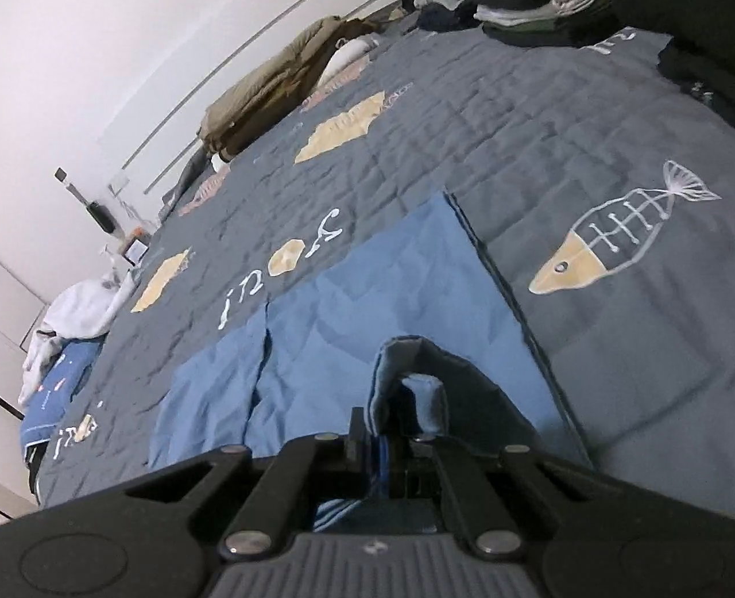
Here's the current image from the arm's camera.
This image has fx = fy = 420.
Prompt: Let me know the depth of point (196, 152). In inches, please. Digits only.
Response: 60.4

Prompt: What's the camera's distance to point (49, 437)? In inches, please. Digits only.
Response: 34.0

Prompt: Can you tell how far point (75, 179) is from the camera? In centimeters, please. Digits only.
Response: 167.4

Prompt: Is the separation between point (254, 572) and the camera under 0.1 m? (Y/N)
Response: Y

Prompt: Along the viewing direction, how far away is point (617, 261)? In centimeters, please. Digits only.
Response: 21.0

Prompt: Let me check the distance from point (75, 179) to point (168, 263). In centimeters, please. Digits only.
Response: 125.3

